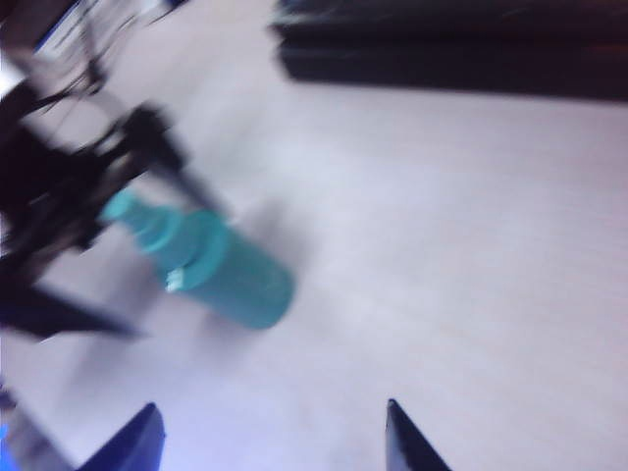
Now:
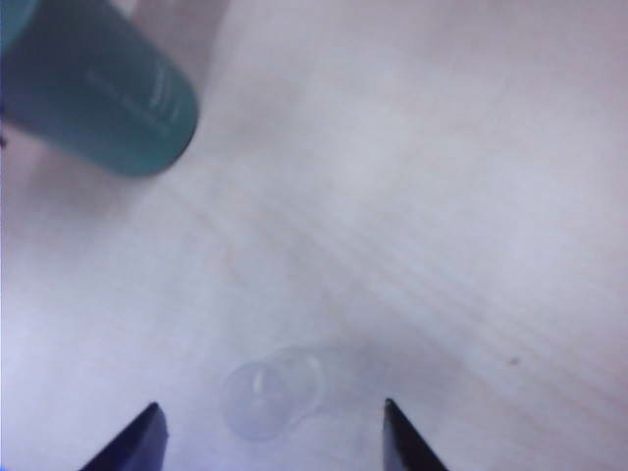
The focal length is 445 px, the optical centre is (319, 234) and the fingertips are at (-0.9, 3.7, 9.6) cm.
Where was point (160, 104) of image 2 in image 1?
[272, 287]
